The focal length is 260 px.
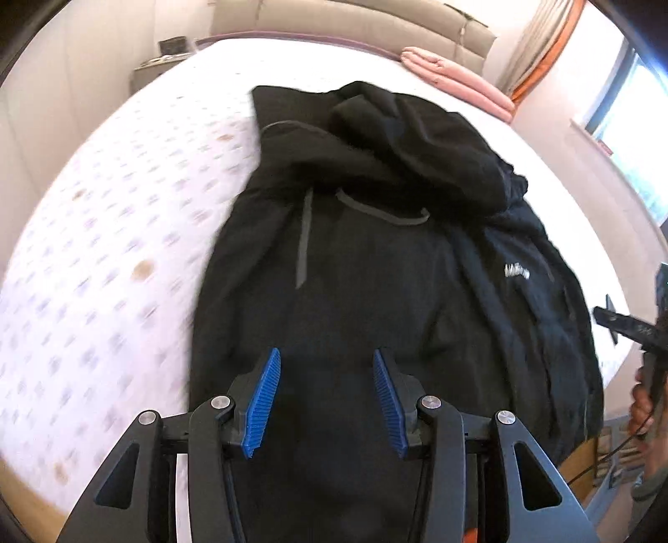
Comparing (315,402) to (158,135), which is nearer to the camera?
(315,402)

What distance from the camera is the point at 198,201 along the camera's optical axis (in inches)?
9.12

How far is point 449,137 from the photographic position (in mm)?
231

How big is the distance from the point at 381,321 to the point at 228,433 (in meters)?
0.14

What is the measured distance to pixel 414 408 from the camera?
7.3 centimetres

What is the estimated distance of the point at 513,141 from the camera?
2.588ft

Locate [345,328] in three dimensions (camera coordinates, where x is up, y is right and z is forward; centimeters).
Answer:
(-3.0, 1.0, 18.2)

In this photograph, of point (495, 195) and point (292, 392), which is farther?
point (495, 195)

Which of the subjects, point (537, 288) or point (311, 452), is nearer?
point (311, 452)

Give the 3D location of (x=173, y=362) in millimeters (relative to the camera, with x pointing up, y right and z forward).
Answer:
(-56, -115, 157)

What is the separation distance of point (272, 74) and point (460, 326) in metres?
0.68

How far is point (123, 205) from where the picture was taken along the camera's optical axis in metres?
0.21

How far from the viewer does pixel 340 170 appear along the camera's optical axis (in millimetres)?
225

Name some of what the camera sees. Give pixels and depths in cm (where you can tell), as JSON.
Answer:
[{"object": "bed", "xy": [104, 233]}, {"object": "headboard", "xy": [355, 21]}, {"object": "black jacket", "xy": [368, 259], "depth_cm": 21.4}, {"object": "pink quilt", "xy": [459, 82], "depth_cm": 90.1}]

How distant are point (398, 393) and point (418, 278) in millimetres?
152

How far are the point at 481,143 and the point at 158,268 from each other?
1.180 feet

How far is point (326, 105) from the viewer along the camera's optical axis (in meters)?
0.29

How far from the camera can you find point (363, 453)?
13.5 centimetres
